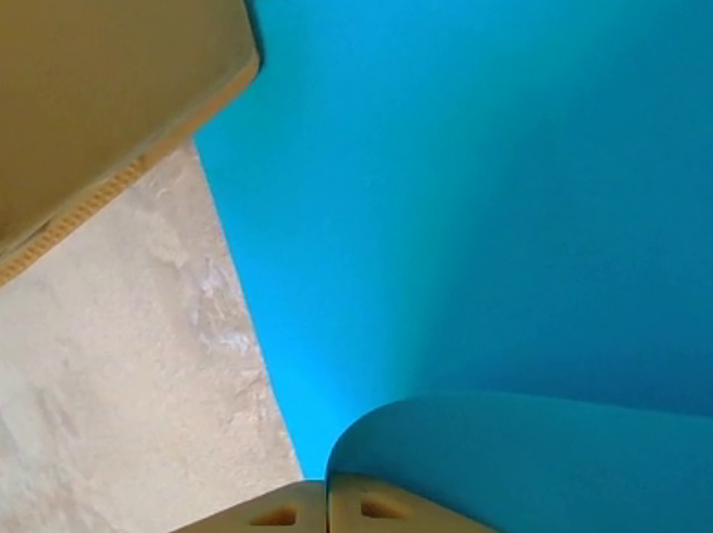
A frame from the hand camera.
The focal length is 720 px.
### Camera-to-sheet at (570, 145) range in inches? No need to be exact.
3 in

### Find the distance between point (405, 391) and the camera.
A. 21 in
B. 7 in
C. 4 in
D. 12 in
C.

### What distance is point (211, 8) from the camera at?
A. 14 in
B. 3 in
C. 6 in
B.

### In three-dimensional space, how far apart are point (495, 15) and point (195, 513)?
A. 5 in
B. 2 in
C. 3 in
A.

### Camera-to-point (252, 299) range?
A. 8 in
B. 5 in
B.

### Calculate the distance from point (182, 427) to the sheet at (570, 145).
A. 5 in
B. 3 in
A.

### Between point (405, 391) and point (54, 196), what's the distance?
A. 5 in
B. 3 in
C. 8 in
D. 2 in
D.

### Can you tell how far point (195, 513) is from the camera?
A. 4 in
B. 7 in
B.

